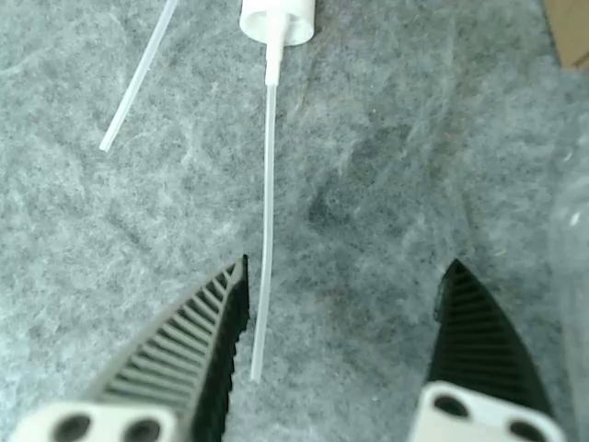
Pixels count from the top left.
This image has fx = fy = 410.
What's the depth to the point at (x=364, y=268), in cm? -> ~12.8 cm
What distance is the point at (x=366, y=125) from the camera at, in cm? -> ~12.8 cm
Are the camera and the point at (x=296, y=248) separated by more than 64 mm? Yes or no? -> yes
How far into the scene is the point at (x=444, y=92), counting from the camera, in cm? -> ~12.5 cm
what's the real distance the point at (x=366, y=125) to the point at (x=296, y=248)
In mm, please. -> ~44 mm
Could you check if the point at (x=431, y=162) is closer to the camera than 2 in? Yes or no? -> no
